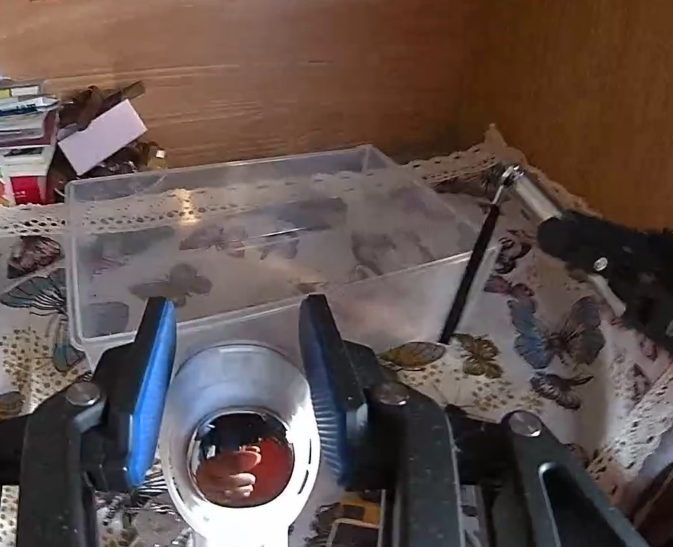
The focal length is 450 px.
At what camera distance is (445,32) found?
49.8 centimetres

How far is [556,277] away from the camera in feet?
1.27

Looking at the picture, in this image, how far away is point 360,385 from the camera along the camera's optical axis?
3.44 inches

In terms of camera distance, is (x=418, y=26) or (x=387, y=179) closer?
(x=387, y=179)

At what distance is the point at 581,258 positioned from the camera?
179 mm

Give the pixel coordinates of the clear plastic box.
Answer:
(260, 236)

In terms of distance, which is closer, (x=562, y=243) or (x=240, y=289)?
(x=562, y=243)

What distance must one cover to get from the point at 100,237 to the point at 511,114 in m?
0.47

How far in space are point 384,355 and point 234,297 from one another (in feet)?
0.37

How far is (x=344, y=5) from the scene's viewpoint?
420 mm

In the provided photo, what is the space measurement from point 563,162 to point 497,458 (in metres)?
0.47

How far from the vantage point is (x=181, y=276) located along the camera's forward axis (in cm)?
32.2

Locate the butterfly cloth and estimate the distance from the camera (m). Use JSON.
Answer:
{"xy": [565, 330], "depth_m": 0.331}

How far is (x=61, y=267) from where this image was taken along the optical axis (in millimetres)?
291

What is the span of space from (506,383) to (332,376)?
0.24 meters

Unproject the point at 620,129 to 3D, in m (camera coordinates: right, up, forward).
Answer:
(0.303, 0.127, 0.378)

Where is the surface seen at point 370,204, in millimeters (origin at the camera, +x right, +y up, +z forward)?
(32, 63, 413)

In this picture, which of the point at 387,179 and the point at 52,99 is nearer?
the point at 52,99

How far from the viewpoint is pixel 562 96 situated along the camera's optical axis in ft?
1.40
